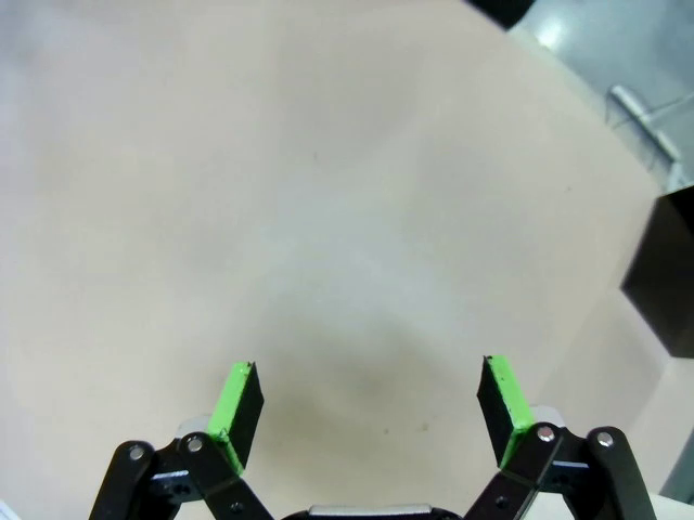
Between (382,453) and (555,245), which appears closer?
(382,453)

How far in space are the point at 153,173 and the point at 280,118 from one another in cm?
9.7

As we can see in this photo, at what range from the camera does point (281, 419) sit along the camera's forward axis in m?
0.242

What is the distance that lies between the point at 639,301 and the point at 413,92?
0.843 feet

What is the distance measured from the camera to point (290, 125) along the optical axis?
0.855 ft

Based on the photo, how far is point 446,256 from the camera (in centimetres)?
26.5

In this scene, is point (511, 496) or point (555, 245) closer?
point (511, 496)

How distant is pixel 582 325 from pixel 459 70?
0.226 metres

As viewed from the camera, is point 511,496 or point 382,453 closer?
point 511,496

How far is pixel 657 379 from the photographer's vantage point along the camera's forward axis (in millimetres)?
280

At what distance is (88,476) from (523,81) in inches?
18.51

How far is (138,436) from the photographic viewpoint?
0.229 metres

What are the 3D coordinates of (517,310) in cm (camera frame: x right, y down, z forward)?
(12.4, 3.0, 26.8)

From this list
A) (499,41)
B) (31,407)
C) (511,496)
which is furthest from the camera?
(499,41)

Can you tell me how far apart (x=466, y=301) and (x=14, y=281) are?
0.339 metres

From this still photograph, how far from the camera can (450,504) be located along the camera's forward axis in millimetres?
249

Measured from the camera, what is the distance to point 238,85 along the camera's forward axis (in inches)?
10.19

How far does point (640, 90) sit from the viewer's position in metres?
1.207

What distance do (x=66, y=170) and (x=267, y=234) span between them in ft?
0.549

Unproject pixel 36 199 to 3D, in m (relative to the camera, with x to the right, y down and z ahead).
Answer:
(-0.237, -0.053, 0.233)

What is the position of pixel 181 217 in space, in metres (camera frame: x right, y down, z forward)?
(-0.110, -0.034, 0.246)

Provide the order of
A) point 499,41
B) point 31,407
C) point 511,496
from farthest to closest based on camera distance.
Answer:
point 499,41 → point 31,407 → point 511,496

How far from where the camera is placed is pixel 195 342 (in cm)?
24.0
